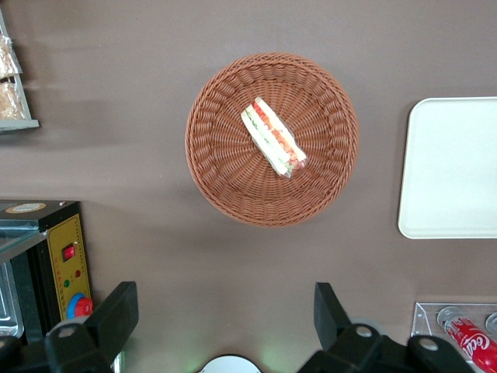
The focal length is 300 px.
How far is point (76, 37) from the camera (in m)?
0.531
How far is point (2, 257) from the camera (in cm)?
43.0
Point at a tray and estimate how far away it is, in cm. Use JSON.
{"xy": [450, 167], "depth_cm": 56.0}
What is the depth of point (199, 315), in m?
0.658
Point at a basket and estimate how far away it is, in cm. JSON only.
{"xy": [225, 179], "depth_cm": 57.2}
